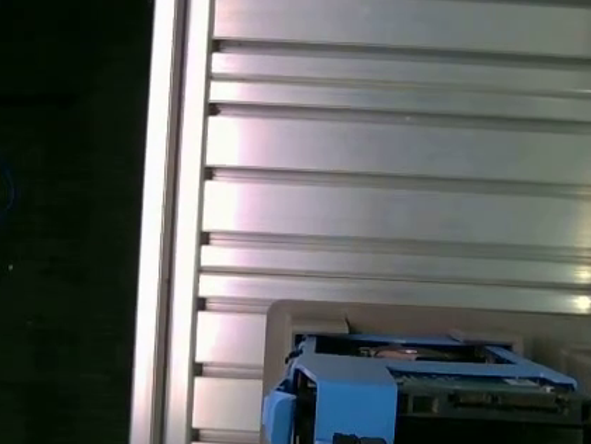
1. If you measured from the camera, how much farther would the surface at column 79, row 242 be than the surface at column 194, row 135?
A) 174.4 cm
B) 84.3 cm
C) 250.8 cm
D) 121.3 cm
B) 84.3 cm
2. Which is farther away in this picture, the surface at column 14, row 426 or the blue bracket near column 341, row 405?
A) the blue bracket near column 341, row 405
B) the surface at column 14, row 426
B) the surface at column 14, row 426
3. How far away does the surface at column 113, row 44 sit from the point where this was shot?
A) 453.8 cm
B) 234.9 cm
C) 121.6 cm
C) 121.6 cm
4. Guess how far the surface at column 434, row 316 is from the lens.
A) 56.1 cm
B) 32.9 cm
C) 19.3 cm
B) 32.9 cm
